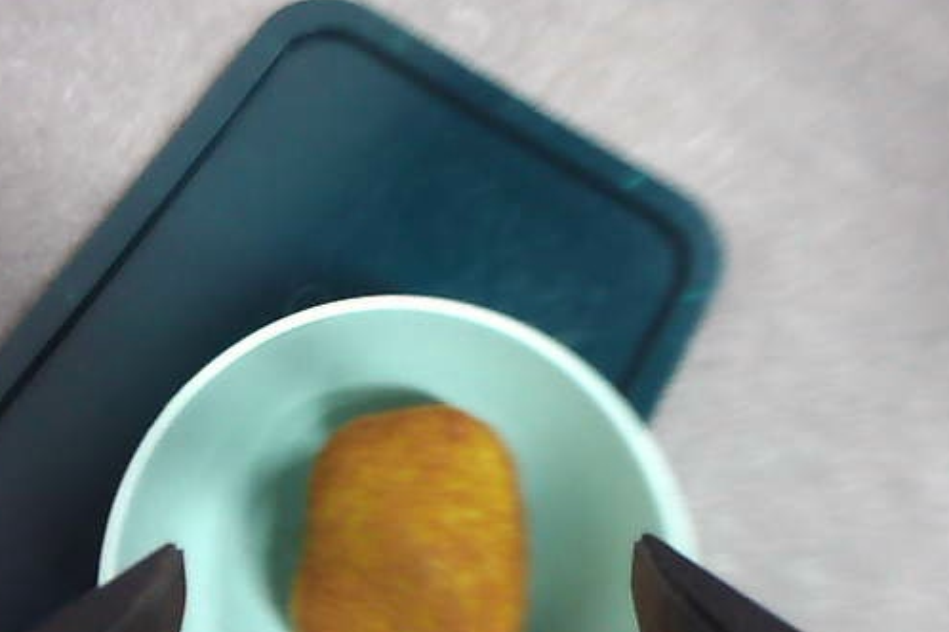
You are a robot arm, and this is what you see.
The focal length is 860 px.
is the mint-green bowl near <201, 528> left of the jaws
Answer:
Yes
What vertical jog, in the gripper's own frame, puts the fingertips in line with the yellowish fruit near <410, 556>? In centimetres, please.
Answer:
The gripper should go 4 cm down.
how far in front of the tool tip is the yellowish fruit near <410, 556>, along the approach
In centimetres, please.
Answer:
Still 6 cm.
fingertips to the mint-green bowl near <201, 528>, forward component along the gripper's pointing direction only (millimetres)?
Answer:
Close to 78 mm.
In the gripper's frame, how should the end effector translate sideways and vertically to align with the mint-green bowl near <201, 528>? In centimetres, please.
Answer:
Move 5 cm left and 4 cm down.
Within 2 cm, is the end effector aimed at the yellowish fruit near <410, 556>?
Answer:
No
